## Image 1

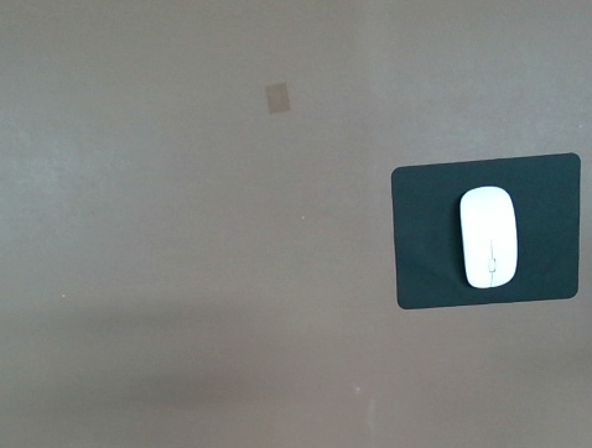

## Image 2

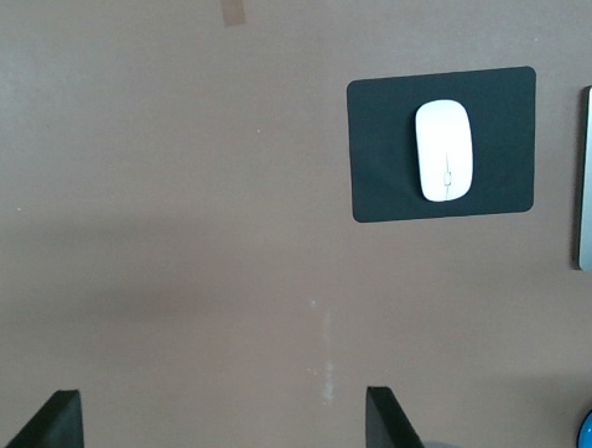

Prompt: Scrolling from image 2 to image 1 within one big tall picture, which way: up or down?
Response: up

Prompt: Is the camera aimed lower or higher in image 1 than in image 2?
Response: higher

